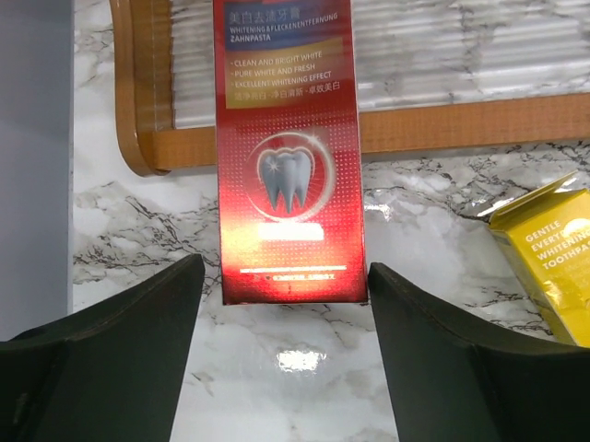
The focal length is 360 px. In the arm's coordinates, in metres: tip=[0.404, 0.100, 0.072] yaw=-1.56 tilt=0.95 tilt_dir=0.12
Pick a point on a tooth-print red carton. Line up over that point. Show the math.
Tooth-print red carton: at (286, 83)
Going straight down, the gripper lands at: (281, 270)
Error right in the picture ≈ 0.006 m
Error up in the picture ≈ 0.072 m
Picture right, in the arm's axes = (cos(yaw), sin(yaw)) = (cos(-1.56), sin(-1.56)) = (0.011, -1.000)
Picture up, in the arm's axes = (-sin(yaw), cos(yaw)) = (1.000, 0.011)
Move = error right × picture right + error up × picture up = 0.006 × (0.011, -1.000) + 0.072 × (1.000, 0.011) = (0.072, -0.005) m
Goal = tip + move = (0.404, 0.100) + (0.072, -0.005) = (0.476, 0.095) m
Distance to move = √(0.072² + (-0.005)²) = 0.072 m
Already lined up (within 0.02 m)? 0.072 ≥ 0.02, so no
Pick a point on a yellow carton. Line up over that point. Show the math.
Yellow carton: at (541, 230)
Going straight down, the gripper lands at: (281, 270)
Error right in the picture ≈ 0.108 m
Error up in the picture ≈ 0.016 m
Picture right, in the arm's axes = (cos(yaw), sin(yaw)) = (cos(-1.56), sin(-1.56)) = (0.011, -1.000)
Picture up, in the arm's axes = (-sin(yaw), cos(yaw)) = (1.000, 0.011)
Move = error right × picture right + error up × picture up = 0.108 × (0.011, -1.000) + 0.016 × (1.000, 0.011) = (0.017, -0.108) m
Goal = tip + move = (0.404, 0.100) + (0.017, -0.108) = (0.421, -0.008) m
Distance to move = √(0.017² + (-0.108)²) = 0.109 m
Already lined up (within 0.02 m)? 0.109 ≥ 0.02, so no
